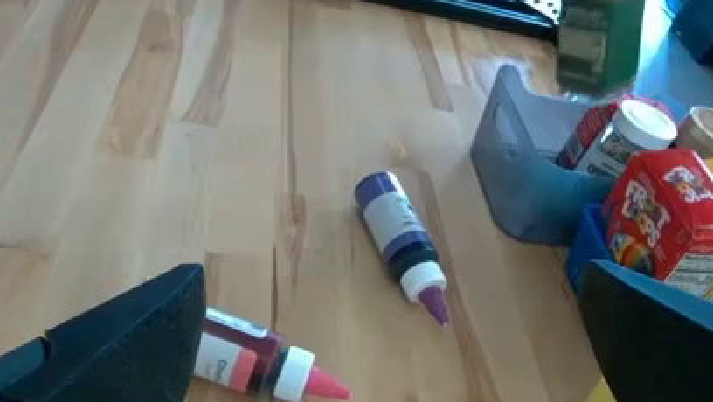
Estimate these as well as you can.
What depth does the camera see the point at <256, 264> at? 37 cm.
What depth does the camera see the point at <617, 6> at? 36 cm.
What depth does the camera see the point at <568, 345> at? 39 cm.
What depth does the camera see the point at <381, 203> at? 40 cm.
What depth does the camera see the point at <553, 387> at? 37 cm.
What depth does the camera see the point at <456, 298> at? 40 cm.
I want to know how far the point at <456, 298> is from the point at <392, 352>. It comes to 7 cm.
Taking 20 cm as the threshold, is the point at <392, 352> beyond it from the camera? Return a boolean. true
